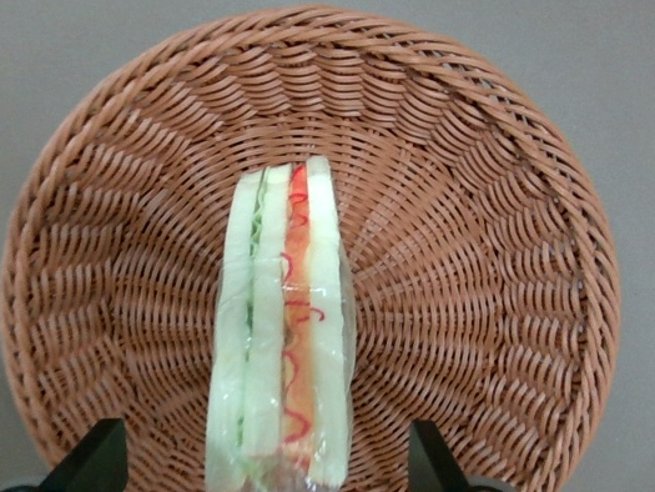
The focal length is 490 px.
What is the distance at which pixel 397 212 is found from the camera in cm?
25.9

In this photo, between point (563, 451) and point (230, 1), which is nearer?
point (563, 451)

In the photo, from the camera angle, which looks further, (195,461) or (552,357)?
(195,461)

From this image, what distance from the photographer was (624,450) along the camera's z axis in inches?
11.56

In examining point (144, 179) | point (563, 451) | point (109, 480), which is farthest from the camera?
point (144, 179)

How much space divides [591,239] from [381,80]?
4.69 inches

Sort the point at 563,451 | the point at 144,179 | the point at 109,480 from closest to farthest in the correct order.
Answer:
the point at 109,480, the point at 563,451, the point at 144,179

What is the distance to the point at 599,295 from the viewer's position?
220mm

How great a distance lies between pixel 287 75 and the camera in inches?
9.13

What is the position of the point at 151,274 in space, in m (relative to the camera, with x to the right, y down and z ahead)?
(-0.099, 0.016, 0.266)

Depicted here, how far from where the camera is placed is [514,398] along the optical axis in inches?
10.07

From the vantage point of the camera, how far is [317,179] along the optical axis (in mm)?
219

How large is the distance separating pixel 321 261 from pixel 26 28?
0.216 meters

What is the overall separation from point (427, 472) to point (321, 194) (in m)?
0.125

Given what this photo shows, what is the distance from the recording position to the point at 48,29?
26.2 centimetres

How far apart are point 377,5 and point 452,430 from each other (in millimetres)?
236

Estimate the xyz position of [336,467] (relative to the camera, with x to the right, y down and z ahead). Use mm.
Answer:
(3, 74, 157)

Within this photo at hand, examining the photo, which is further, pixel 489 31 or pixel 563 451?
pixel 489 31

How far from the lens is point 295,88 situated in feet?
0.782

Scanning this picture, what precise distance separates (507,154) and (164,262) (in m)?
0.184

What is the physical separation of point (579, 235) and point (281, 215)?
0.131 m

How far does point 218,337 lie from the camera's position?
0.576 feet

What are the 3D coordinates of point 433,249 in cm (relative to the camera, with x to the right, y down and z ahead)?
(5.6, 0.2, 26.0)
